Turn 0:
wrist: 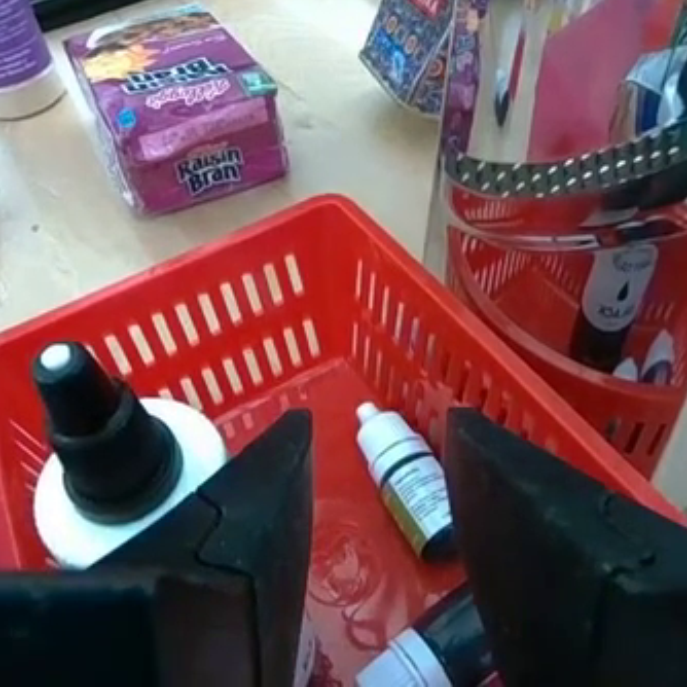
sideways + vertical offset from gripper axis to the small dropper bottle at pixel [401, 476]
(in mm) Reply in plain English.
The horizontal and vertical correction to target the small dropper bottle at pixel [401, 476] is 12 mm right and 40 mm down.

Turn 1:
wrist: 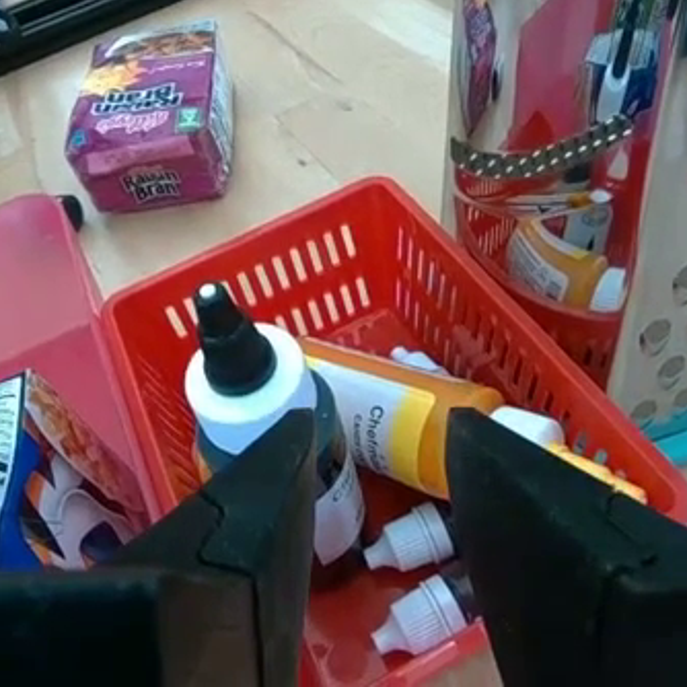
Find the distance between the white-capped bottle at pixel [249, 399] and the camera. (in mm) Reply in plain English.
From the lens, the white-capped bottle at pixel [249, 399] is about 135 mm away.

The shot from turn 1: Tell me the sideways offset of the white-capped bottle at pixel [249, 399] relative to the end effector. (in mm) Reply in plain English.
The side-to-side move that centers the gripper on the white-capped bottle at pixel [249, 399] is 23 mm left.

